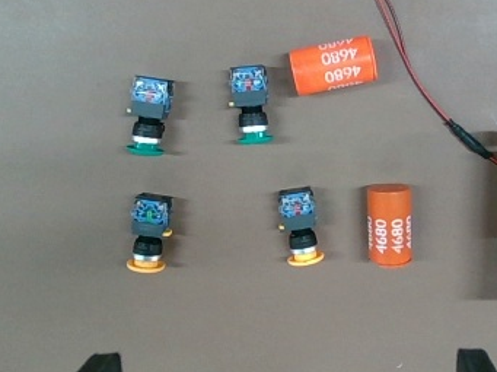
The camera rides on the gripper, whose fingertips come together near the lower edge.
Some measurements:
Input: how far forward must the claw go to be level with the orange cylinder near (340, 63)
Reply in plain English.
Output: 0.390 m from the fingertips.
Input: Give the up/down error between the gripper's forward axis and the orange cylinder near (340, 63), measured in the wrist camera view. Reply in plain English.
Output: I'd say 0.111 m up.
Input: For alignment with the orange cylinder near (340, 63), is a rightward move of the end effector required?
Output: Yes
